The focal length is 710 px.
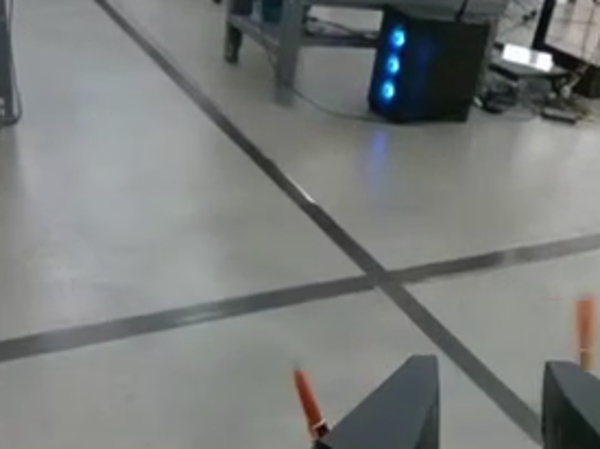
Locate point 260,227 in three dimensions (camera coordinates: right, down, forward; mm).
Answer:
(-107, 12, 2163)

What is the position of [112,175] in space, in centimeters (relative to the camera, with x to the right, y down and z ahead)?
(-56.1, -14.6, 233.0)

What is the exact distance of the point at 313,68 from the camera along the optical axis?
3.56m

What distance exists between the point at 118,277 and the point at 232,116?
123.6 cm

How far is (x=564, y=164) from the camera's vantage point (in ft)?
9.80

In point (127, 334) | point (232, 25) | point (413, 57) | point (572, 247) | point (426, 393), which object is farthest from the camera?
point (232, 25)

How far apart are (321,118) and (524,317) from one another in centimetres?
145.7

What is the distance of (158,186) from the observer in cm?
230.9

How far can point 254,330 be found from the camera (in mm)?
1709

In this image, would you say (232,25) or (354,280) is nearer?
(354,280)

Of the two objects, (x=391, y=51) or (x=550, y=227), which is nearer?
(x=550, y=227)

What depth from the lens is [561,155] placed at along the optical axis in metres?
3.07

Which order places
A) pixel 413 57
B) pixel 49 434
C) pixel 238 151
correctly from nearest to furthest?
1. pixel 49 434
2. pixel 238 151
3. pixel 413 57

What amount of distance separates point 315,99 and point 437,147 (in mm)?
608

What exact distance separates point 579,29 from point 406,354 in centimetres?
357.0

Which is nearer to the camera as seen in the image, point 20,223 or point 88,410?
point 88,410

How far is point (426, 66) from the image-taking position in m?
3.02

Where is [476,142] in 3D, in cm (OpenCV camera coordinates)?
(77.9, -36.1, 306.0)

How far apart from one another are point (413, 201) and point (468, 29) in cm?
99.2

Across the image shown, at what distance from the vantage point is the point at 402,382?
9.4 cm

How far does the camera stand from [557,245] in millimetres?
2304

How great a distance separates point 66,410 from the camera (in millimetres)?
1418

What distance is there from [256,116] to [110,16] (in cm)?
137.5
